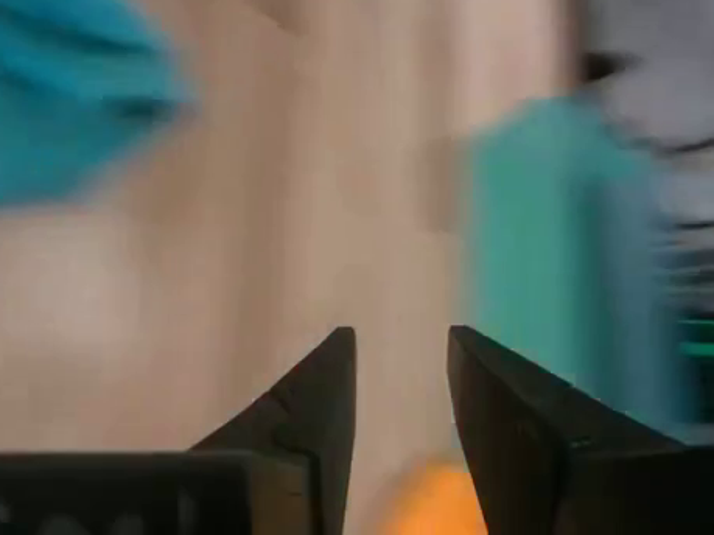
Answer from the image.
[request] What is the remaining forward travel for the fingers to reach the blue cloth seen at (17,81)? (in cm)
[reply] 9.8
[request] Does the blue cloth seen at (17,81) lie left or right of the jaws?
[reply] left
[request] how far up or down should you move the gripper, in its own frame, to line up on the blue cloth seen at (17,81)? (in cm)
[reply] up by 5.2
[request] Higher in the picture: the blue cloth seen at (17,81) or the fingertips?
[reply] the blue cloth seen at (17,81)
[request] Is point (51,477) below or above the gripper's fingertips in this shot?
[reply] below
